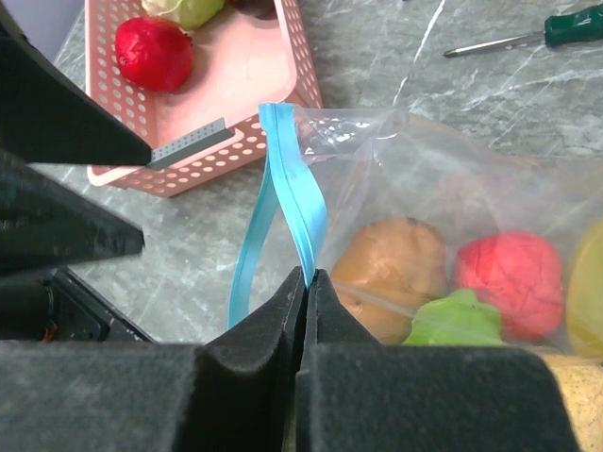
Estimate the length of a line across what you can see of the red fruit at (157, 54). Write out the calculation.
Actual size ≈ 7.4 cm
Edge pixels: (115, 54), (192, 54)
Size in pixels = 192 - 115 = 77 px
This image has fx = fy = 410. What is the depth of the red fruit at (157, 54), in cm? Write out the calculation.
Depth = focal length × actual size / size in pixels = 410 × 7.4 / 77 = 39.4 cm
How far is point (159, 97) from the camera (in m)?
0.459
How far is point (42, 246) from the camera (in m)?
0.154
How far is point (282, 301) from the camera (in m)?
0.106
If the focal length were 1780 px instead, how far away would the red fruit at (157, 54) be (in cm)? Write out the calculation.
Depth = focal length × actual size / size in pixels = 1780 × 7.4 / 77 = 171.1 cm
